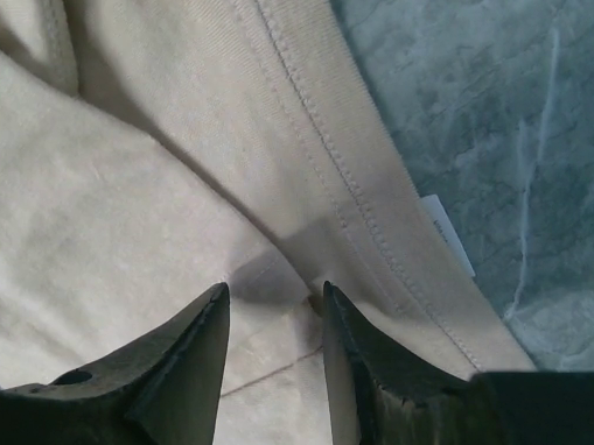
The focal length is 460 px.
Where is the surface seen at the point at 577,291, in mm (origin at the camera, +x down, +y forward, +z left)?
(21, 136, -83)

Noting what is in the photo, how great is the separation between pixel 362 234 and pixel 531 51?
66 millimetres

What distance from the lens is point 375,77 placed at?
4.92 inches

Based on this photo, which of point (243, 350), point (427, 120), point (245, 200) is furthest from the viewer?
point (243, 350)

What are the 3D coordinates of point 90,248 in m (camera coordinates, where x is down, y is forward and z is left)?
(0.009, 0.156, 0.071)

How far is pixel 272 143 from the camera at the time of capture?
13.9cm

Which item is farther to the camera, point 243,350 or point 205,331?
point 243,350

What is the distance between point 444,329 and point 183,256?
0.296 ft

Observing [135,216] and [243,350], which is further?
[243,350]

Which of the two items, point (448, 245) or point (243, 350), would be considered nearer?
point (448, 245)

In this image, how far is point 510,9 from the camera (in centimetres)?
11.3

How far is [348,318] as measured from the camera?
0.111 m

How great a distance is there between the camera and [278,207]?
146 mm

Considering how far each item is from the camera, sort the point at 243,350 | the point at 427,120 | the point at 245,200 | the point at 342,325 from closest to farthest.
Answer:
the point at 342,325, the point at 427,120, the point at 245,200, the point at 243,350

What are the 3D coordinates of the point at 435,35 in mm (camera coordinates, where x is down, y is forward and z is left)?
(-48, 118, -35)

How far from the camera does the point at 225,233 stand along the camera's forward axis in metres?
0.148

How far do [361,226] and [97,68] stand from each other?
0.301 feet

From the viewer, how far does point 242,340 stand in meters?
0.167

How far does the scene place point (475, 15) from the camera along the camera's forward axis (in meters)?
0.115

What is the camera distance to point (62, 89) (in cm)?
12.8

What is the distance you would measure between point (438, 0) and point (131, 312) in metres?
0.141

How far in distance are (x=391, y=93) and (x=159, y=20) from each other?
69 millimetres
